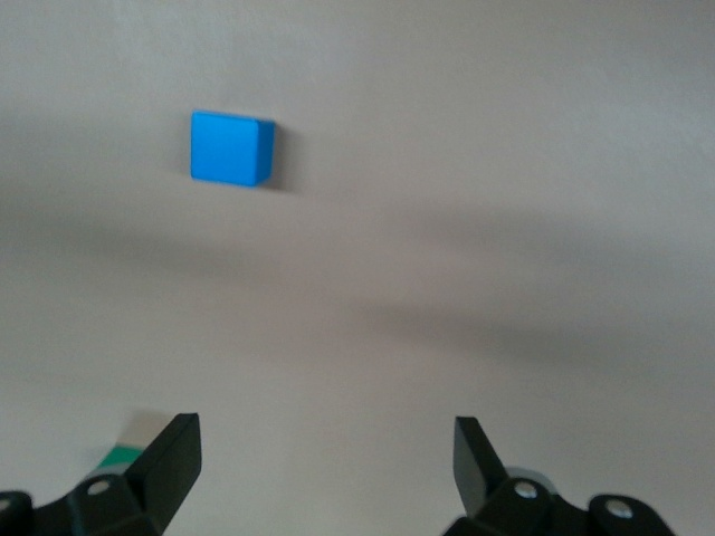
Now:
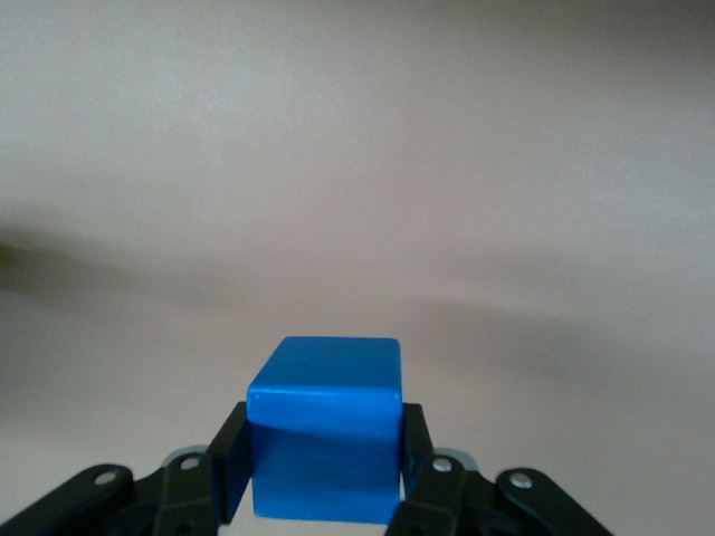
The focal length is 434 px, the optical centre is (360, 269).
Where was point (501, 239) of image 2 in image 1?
[488, 163]
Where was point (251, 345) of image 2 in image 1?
[194, 288]
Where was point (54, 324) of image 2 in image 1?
out of view
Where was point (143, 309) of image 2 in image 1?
[62, 244]
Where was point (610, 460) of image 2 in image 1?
[596, 416]
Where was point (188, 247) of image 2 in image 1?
[110, 168]
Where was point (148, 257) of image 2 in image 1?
[62, 180]
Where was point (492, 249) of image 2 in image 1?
[477, 175]
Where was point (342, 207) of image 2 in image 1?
[297, 119]
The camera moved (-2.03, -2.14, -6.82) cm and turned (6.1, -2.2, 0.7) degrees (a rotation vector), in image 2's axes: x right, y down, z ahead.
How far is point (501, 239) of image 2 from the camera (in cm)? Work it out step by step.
In image 1: (488, 163)
Lens distortion: small
With the camera's turn undone = (488, 163) rotated by (-6.1, 2.2, -0.7) degrees = (503, 208)
Shift in y = 208 − 239 = -31 px
Pixels from centre = 208 − 269 = -61 px
Depth = (focal length × move down − pixels from centre × move ahead) / shift = (434 × (-2.14) − (-61) × (-6.82)) / (-31) = (-928.76 − 416.02) / (-31) = -1344.78 / (-31) = 43.4 cm
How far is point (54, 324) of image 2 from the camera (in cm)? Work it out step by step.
In image 1: out of view, so can't triangulate
Depth ≈ 48.6 cm
